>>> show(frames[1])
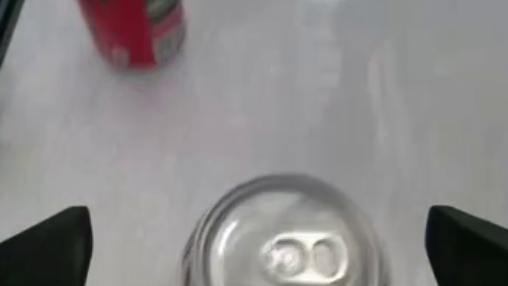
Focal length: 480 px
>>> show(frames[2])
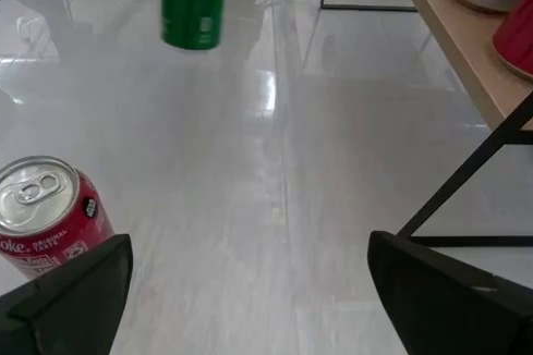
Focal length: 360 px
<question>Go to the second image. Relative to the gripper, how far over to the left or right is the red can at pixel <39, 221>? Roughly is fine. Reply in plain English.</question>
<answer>My estimate is 4 in to the left.</answer>
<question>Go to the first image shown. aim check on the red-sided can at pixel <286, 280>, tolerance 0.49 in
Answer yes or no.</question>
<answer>No</answer>
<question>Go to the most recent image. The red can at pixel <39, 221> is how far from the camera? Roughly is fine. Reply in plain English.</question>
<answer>Maybe 7 in.</answer>
